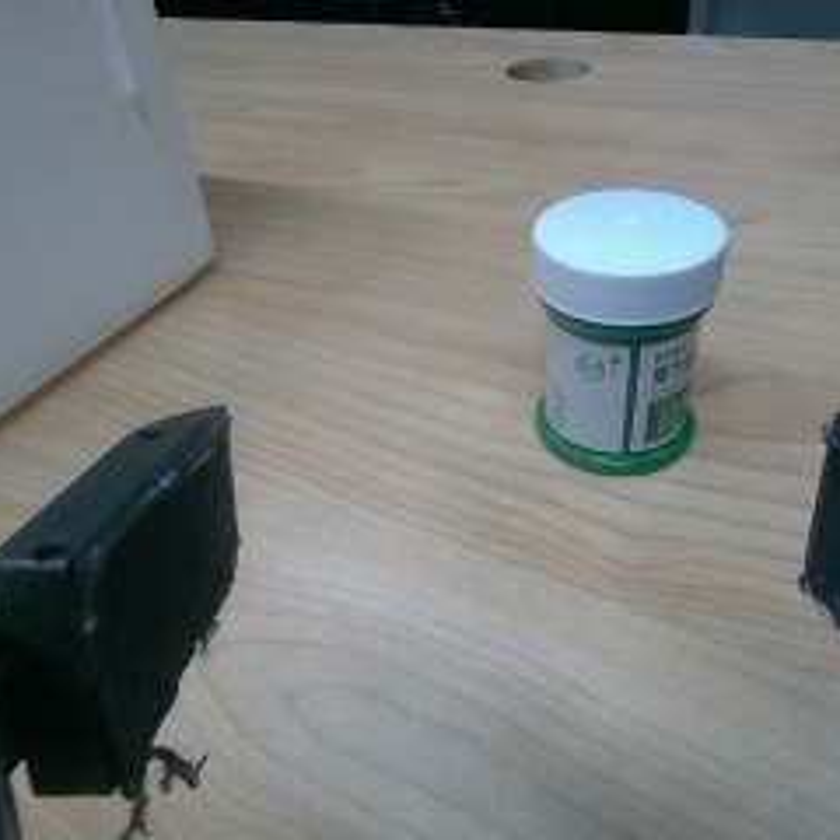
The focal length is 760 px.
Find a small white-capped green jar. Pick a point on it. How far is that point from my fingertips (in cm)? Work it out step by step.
Where the fingertips would meet: pixel (507, 463), depth ≈ 11.2 cm
Small white-capped green jar: pixel (631, 243), depth ≈ 15.5 cm
Forward = object depth - fingertip depth = 15.5 - 11.2 = 4.3 cm
Right of the fingertips ≈ 2.9 cm
Down from the fingertips ≈ -4.2 cm
Distance = √(forward² + right² + down²) = √(4.3² + 2.9² + (-4.2)²) = 6.7 cm
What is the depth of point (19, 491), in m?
0.191
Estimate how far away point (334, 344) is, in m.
0.232
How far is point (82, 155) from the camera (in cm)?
21.2
